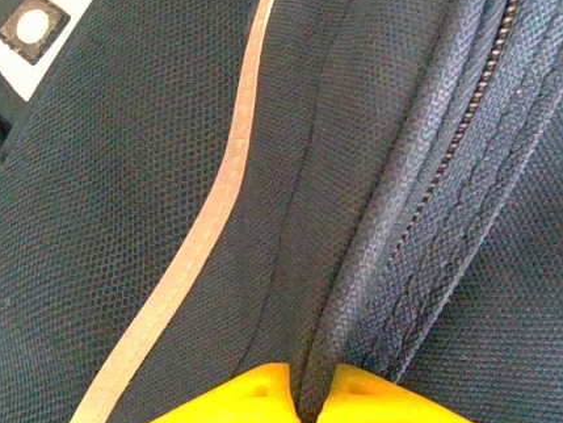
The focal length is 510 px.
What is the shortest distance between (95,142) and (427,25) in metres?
0.105

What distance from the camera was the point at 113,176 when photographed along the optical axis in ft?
0.472

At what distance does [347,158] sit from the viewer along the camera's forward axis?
0.271ft

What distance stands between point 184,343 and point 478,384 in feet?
0.224

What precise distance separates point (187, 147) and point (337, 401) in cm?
8.3

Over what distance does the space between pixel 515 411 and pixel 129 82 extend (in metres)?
0.128

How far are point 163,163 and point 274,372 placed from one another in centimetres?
7.2

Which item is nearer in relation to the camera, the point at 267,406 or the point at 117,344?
the point at 267,406

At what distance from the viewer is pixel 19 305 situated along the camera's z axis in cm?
14.6

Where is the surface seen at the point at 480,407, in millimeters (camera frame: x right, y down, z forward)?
(36, 35, 91)

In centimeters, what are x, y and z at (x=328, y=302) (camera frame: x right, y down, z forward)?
(0.7, 1.4, 7.9)

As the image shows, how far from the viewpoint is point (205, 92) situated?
13.9 cm

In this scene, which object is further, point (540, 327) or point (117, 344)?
point (117, 344)

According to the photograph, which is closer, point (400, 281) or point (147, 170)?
point (400, 281)

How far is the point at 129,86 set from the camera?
0.489 feet

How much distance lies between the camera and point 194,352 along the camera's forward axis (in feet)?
0.405

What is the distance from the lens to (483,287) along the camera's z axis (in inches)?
3.78

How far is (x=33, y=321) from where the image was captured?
0.143 meters

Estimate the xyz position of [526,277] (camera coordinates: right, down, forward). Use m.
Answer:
(0.046, 0.012, 0.093)

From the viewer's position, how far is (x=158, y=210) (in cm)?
13.6

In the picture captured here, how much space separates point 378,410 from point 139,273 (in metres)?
0.082
